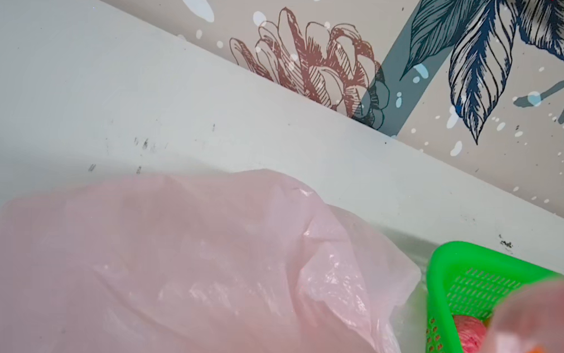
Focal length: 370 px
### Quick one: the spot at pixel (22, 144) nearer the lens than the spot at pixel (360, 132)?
yes

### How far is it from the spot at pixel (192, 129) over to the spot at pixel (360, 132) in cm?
28

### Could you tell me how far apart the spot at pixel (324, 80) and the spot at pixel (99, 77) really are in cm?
32

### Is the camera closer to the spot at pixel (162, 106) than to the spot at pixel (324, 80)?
yes

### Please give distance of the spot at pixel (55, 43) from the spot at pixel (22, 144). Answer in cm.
15

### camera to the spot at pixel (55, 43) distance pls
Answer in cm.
45

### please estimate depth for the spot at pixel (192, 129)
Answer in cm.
45

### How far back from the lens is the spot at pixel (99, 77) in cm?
44

